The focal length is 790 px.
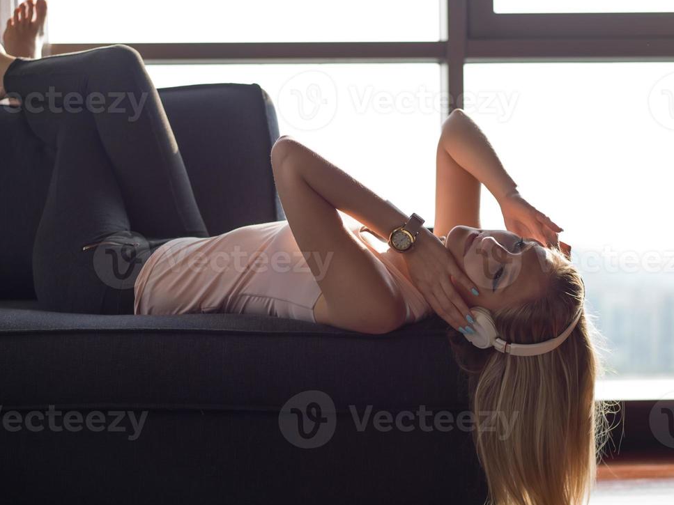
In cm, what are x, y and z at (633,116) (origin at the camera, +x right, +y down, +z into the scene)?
(107, -49, 293)

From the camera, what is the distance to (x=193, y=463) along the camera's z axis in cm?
144

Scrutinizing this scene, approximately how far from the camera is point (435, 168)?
1885 mm

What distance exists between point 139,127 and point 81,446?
30.4 inches

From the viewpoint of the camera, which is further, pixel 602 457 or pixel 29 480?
pixel 602 457

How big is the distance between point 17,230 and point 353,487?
1.20 meters

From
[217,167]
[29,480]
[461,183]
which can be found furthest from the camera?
[217,167]

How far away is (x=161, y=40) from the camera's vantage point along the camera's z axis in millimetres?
2906

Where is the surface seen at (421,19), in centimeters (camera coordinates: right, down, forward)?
(31, -87, 299)

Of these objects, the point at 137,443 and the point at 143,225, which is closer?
the point at 137,443

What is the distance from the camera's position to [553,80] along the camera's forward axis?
9.64ft

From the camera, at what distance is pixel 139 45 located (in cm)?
283

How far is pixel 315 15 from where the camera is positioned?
2969 millimetres

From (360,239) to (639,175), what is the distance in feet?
5.56

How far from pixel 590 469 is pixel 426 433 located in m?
0.32

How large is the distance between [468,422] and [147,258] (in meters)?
0.79

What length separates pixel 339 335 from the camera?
1.47 metres

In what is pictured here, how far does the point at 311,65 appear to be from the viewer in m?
2.92

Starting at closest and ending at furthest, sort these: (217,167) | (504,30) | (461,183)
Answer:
1. (461,183)
2. (217,167)
3. (504,30)

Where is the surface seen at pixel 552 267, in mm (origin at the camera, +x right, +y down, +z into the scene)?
(393, 27, 1462)

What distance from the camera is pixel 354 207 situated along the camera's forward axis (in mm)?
1511

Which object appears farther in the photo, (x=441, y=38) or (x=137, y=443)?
(x=441, y=38)

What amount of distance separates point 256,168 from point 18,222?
670mm
